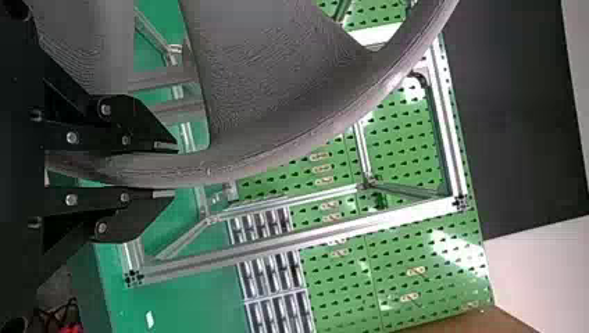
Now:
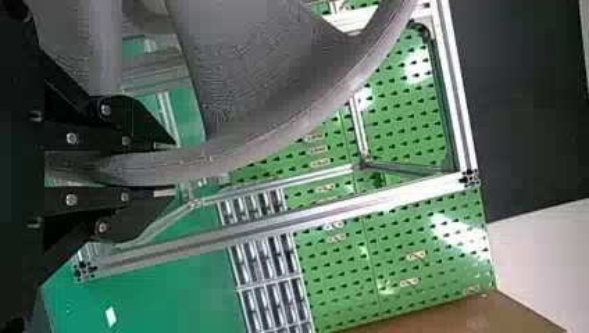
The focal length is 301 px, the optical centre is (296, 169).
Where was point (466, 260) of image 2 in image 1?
[464, 276]
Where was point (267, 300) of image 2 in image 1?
[273, 313]
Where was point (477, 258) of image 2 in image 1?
[475, 274]
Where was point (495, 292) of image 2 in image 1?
[493, 307]
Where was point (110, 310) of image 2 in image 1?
[149, 314]
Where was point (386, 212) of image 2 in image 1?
[387, 229]
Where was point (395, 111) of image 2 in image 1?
[395, 133]
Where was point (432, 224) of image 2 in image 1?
[431, 240]
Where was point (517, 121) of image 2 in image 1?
[511, 142]
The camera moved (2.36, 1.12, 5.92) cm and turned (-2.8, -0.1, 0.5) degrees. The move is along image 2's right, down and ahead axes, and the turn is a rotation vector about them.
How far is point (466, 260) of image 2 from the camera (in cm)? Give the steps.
In image 1: (464, 276)
Lens distortion: small
Corrected for the turn = (464, 276) rotated by (2.8, 0.1, -0.5) degrees = (463, 258)
Parallax in x = 463 - 466 = -3 px, too small to triangulate
Estimated depth ≈ 122.2 cm
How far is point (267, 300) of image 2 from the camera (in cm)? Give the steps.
In image 1: (273, 313)
Lens distortion: small
Corrected for the turn = (273, 313) rotated by (2.8, 0.1, -0.5) degrees = (275, 295)
Parallax in x = 275 - 267 = 8 px, too small to triangulate
Estimated depth ≈ 100.5 cm
